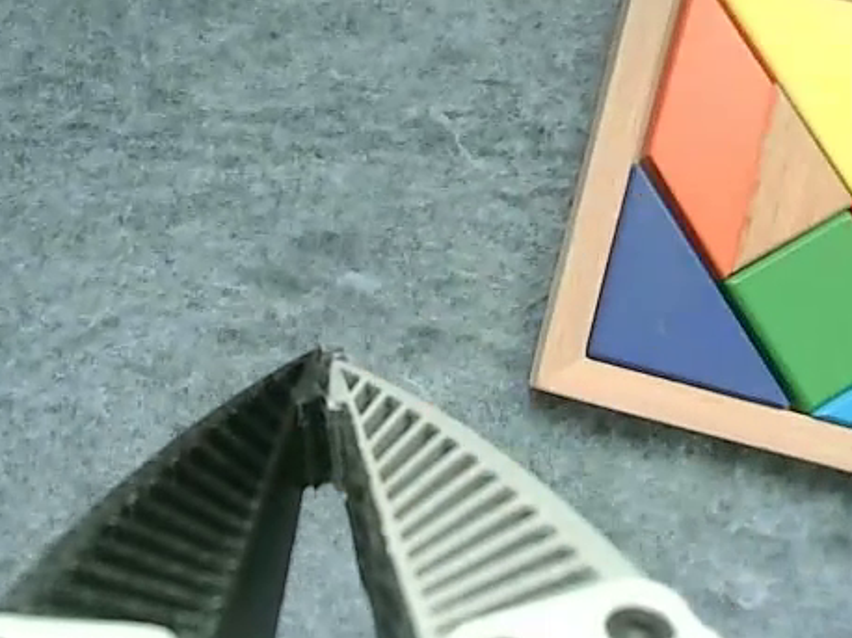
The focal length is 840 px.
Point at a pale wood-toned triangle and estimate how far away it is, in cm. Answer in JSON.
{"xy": [793, 179], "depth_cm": 19.9}
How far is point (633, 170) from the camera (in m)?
0.200
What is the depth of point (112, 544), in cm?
8.9
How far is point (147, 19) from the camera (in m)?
0.211
